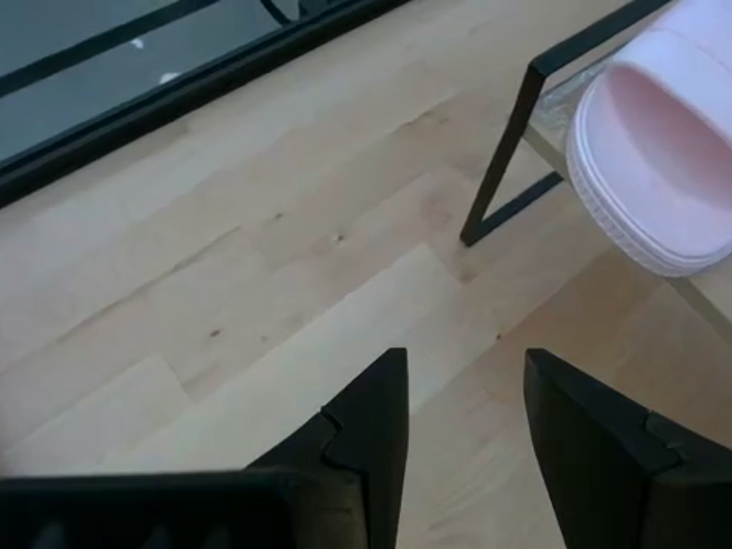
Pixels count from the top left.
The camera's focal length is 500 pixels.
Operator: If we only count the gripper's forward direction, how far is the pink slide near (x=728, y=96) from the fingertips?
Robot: Around 11.5 centimeters
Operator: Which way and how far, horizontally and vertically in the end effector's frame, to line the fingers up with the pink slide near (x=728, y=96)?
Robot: 11.3 centimeters right; 5.7 centimeters up
